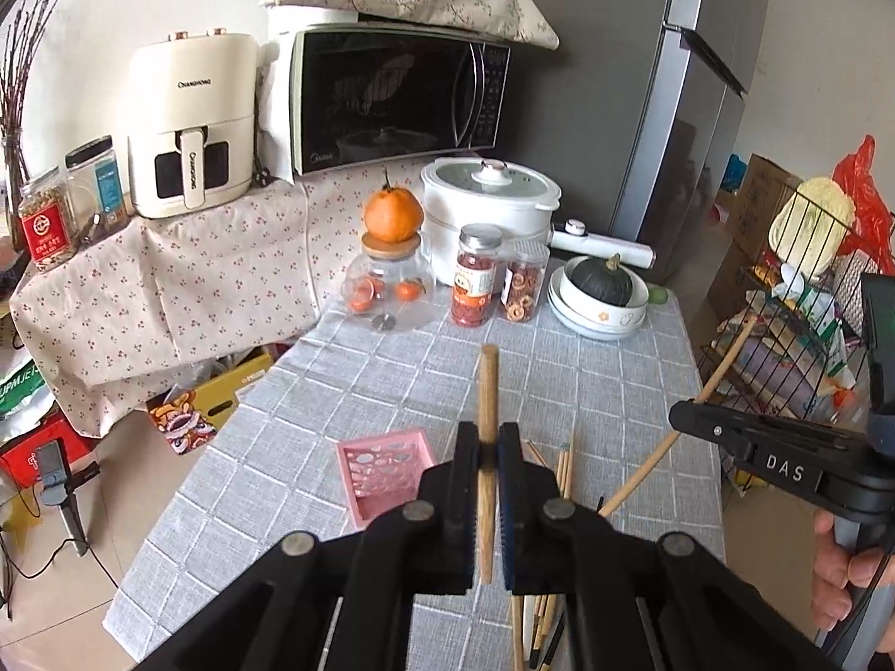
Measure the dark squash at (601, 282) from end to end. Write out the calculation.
True size ≈ 8.4 cm
Opposite edges: (589, 258), (614, 306)
Size in pixels = √((614 − 589)² + (306 − 258)²) = 54 px
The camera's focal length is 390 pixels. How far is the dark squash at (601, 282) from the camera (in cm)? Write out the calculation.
Distance from the camera = focal length × true size / size in pixels = 390 × 8.4 / 54 = 60.7 cm
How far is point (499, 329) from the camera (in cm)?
58.8
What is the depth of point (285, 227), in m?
0.589
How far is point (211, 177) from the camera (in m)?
0.451
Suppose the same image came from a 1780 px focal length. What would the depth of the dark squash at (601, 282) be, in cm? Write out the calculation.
Distance from the camera = focal length × true size / size in pixels = 1780 × 8.4 / 54 = 276.9 cm
